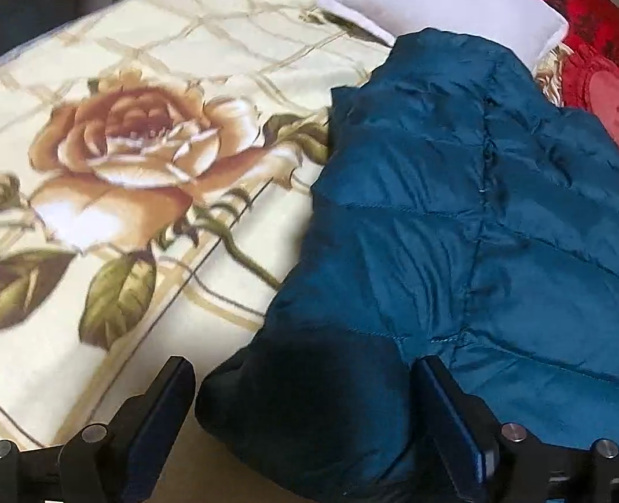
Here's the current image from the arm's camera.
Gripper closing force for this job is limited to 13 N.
So which is further, the surface at (575,314) or the surface at (428,141)? Answer in a sentence. -> Between the surface at (428,141) and the surface at (575,314), the one that lies farther from the camera is the surface at (428,141).
Let me check the distance from the surface at (531,43) to the surface at (428,141). Answer in a sentence. -> A straight line from the surface at (531,43) to the surface at (428,141) would be 23.1 in long.
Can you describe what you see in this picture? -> A dark teal blue quilted puffy garment lies on a cream cloth with a large brown rose print, with black gripper fingers at the bottom edge and a pale cushion and something red at the top.
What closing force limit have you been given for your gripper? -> My gripper's closing force is limited to 13 N.
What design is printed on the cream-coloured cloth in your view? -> a large rose with leaves
How distant is the surface at (575,314) from the puffy quilted teal jacket at pixel (507,236)? Answer in a sentence. -> From the puffy quilted teal jacket at pixel (507,236) to the surface at (575,314) it is 1.9 in.
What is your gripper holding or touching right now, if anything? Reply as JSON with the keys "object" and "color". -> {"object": "puffy quilted garment", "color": "dark teal blue"}
Tell me if the puffy quilted teal jacket at pixel (507,236) is nearer to the camera than 10 in. (Y/N) -> Y
